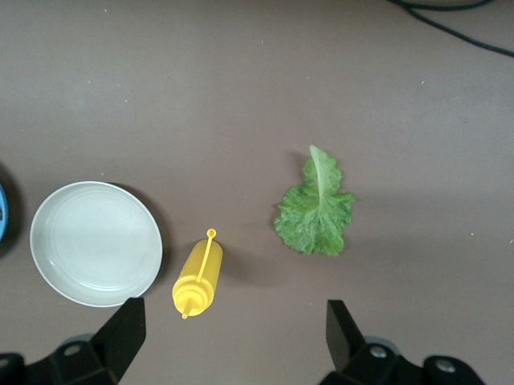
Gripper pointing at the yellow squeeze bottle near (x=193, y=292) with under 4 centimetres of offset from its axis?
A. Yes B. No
B.
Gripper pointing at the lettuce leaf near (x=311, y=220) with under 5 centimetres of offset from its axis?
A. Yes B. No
B.
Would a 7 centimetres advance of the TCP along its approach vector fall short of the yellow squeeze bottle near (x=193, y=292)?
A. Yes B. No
A.
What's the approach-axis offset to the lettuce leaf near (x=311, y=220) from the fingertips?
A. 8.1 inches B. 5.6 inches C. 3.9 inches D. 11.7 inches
D.
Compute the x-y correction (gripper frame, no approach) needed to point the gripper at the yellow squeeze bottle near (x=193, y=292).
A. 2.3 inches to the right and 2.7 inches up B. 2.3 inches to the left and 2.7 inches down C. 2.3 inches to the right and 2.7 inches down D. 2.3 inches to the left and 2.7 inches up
B.
